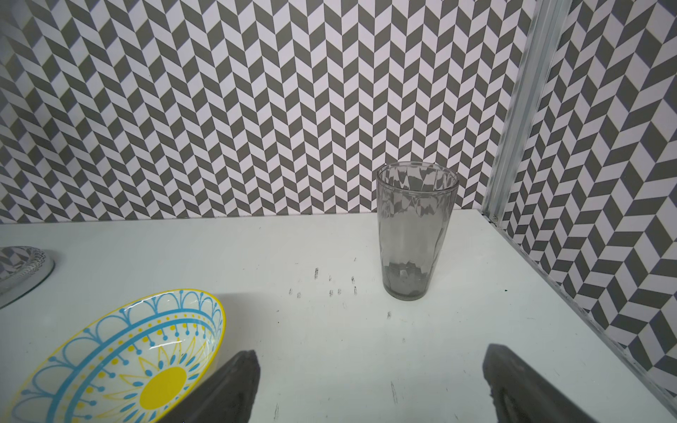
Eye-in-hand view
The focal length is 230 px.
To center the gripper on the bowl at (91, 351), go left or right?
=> left
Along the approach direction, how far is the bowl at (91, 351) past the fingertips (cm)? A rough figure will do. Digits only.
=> 7
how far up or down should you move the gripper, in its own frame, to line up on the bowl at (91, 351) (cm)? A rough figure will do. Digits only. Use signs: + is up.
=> -9
